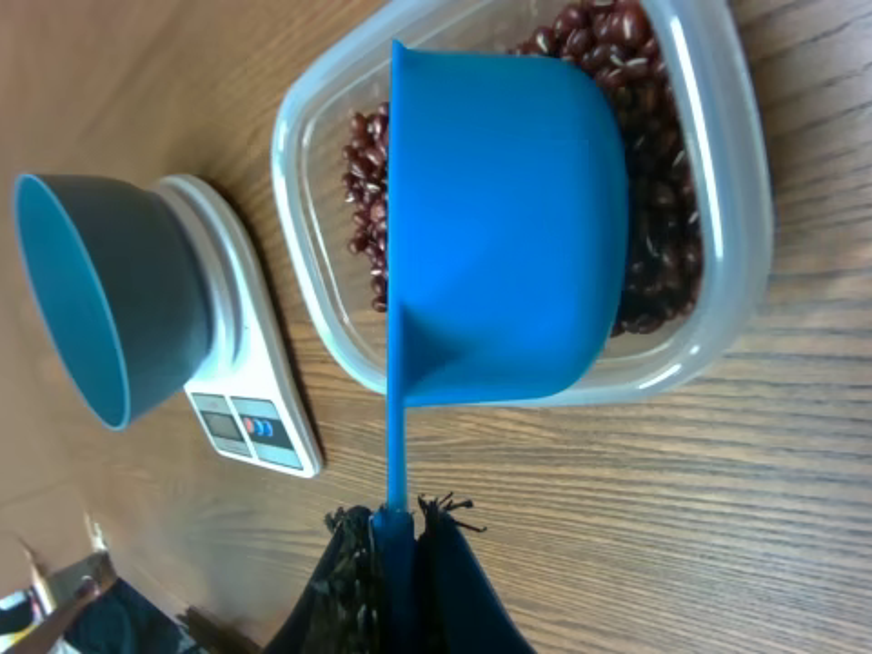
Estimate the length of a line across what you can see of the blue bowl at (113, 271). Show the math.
Real size ≈ 13.7 cm
Edges: (73, 177), (165, 399)
Size in pixels = √((165 - 73)² + (399 - 177)²) = 240 px
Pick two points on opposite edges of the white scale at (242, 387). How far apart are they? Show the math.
Real size ≈ 21.6 cm
Edges: (174, 176), (267, 467)
Size in pixels = √((267 - 174)² + (467 - 176)²) = 305 px
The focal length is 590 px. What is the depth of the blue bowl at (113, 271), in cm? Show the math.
Distance from the camera = focal length × real size / size in pixels = 590 × 13.7 / 240 = 33.7 cm
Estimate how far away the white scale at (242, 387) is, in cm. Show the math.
Distance from the camera = focal length × real size / size in pixels = 590 × 21.6 / 305 = 41.8 cm
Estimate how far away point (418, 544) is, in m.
0.080
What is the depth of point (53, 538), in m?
1.070
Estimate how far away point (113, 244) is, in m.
0.316
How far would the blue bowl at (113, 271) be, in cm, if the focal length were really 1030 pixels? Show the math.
Distance from the camera = focal length × real size / size in pixels = 1030 × 13.7 / 240 = 58.8 cm
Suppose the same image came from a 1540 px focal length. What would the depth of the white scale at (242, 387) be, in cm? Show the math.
Distance from the camera = focal length × real size / size in pixels = 1540 × 21.6 / 305 = 109.1 cm
